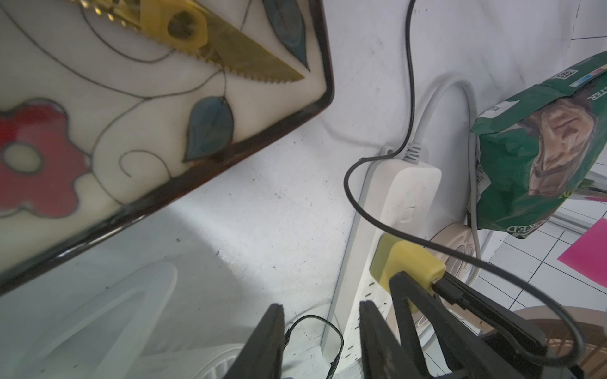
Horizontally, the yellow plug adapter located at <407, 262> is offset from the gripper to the right.
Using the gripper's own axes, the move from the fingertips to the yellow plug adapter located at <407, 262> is 0.08 metres to the right, 0.04 metres down and 0.06 metres forward.
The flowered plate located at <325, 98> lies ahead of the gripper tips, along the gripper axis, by 0.06 metres.
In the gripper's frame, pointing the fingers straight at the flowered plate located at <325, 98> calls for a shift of 0.01 metres to the right and 0.08 metres up.
